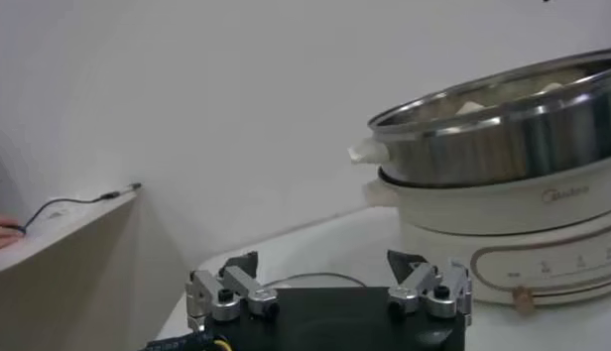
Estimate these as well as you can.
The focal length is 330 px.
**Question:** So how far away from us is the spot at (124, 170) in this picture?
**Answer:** 744 mm

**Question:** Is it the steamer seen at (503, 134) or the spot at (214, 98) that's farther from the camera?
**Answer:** The spot at (214, 98)

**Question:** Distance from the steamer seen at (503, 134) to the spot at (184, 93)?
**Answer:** 621 mm

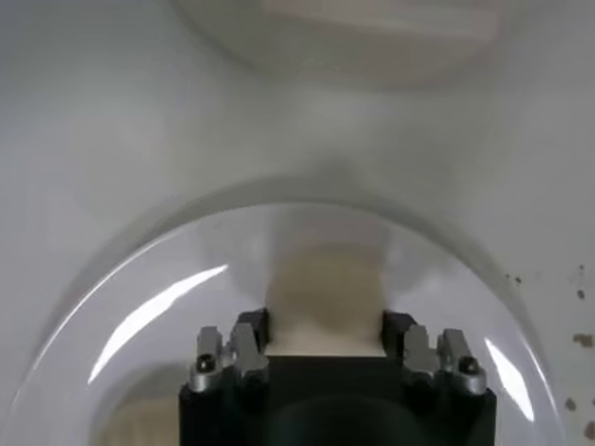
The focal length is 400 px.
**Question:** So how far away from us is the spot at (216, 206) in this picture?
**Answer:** 255 mm

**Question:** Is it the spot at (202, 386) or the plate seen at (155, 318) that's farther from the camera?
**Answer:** The plate seen at (155, 318)

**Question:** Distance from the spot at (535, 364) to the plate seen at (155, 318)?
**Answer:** 225 mm

